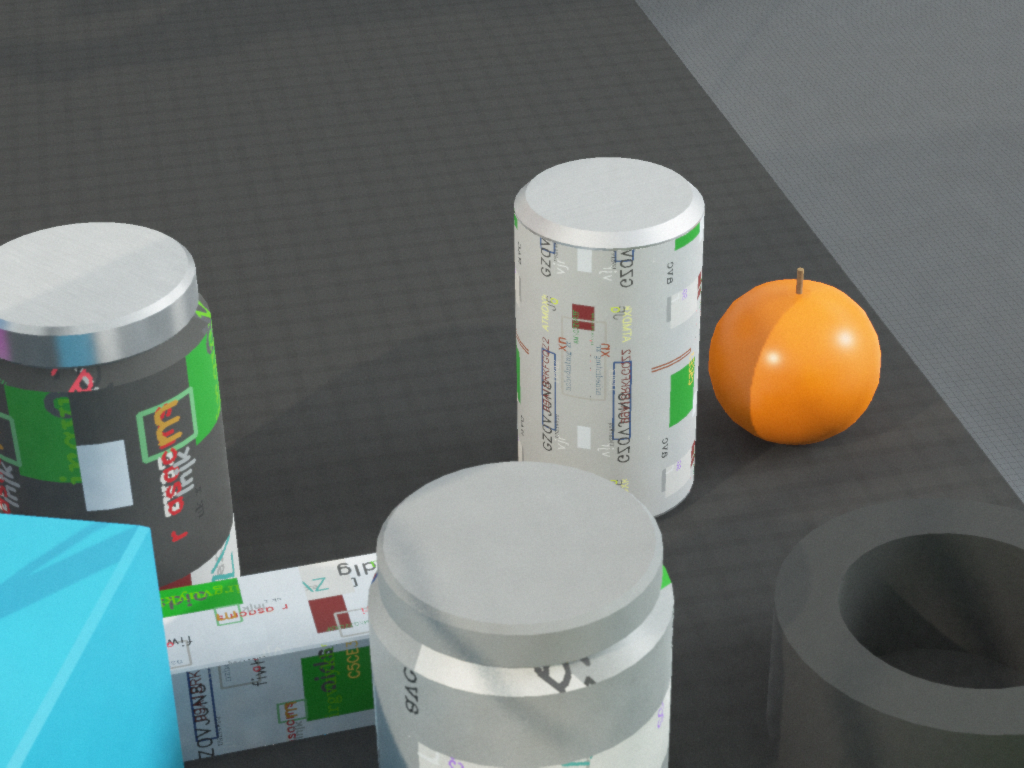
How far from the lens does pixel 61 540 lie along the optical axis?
498 millimetres

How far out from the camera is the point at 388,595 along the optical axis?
529mm

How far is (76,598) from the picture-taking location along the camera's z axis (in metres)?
0.477

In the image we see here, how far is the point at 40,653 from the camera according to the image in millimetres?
460

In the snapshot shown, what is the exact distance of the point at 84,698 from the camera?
0.466 metres

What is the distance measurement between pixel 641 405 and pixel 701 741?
12.5 cm

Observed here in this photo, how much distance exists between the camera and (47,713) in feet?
1.457

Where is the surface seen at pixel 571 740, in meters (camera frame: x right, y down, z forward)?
(0.016, 0.097, 0.526)

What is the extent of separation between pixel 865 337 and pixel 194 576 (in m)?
0.266

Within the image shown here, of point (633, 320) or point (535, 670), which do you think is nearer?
point (535, 670)

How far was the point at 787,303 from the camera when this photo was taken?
0.729 m

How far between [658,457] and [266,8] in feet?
1.859

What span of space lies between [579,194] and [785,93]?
2664mm

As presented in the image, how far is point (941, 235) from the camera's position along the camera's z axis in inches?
111.11

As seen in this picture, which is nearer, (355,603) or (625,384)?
(355,603)

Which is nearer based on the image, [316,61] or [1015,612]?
[1015,612]

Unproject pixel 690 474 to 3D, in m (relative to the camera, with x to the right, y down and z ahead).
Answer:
(0.066, 0.034, 0.719)
